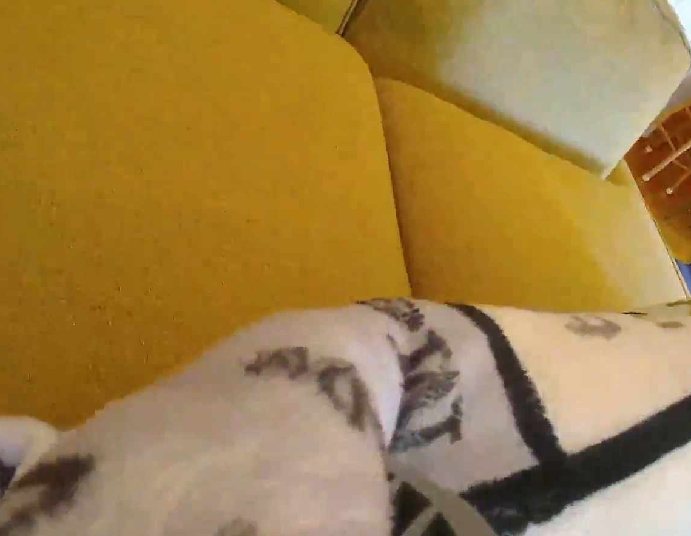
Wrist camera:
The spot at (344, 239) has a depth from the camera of 18 in.
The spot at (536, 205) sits 28 in from the camera.
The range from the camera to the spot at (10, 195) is 12 in.
